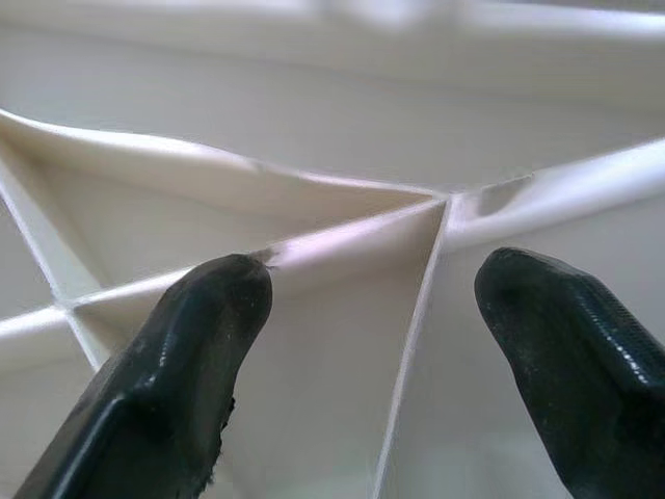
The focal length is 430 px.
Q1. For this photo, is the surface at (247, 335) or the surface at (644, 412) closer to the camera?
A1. the surface at (644, 412)

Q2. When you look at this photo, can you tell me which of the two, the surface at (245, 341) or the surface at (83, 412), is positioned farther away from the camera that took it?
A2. the surface at (245, 341)

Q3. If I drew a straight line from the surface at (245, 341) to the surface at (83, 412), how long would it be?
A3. 3.5 cm

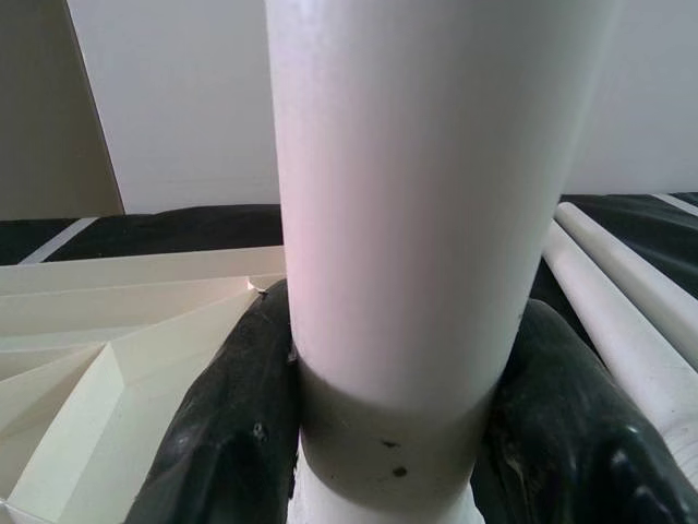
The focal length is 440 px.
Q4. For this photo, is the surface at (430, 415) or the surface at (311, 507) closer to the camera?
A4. the surface at (430, 415)

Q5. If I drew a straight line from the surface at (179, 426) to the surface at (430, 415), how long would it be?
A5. 3.5 cm

